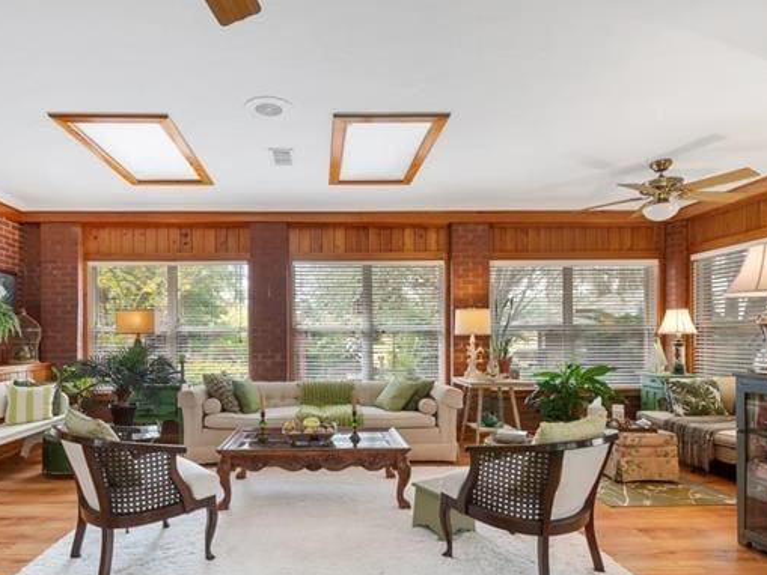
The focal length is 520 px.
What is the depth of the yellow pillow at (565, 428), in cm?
250.2
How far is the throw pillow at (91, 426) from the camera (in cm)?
267.8
